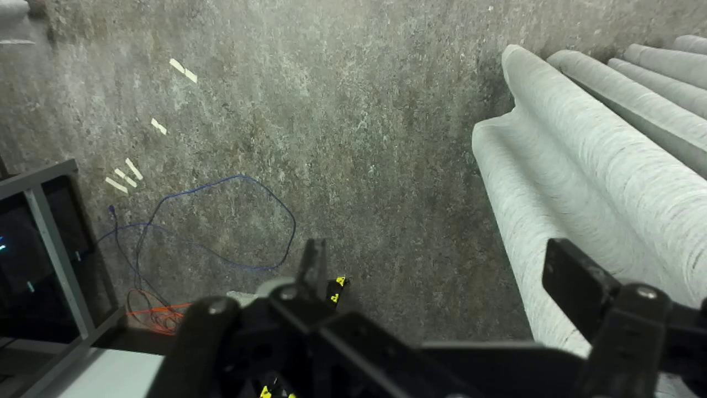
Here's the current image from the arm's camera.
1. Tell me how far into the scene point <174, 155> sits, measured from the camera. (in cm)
Its depth is about 170.9 centimetres.
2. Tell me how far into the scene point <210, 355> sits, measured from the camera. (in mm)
91 millimetres from the camera.
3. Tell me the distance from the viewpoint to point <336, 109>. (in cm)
147.6 centimetres, roughly.
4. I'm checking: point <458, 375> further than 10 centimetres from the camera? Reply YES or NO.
NO
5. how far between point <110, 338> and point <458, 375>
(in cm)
About 251.9 centimetres apart.
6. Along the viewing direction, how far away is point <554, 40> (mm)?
Depth: 1235 millimetres.
